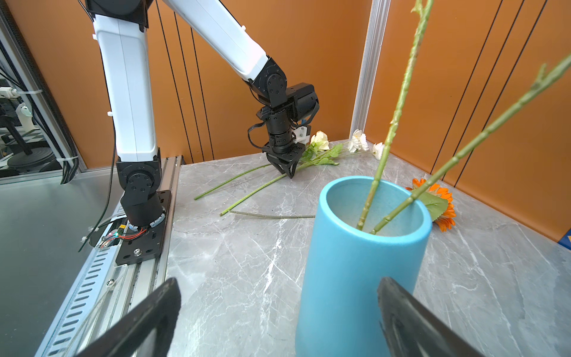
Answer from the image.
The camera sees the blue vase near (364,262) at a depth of 5 inches.
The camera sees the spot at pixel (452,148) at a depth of 22 inches.
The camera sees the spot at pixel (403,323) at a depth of 3 inches.
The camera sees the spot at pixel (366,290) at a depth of 5 inches.
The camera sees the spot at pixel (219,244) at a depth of 15 inches.
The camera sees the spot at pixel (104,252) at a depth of 15 inches.
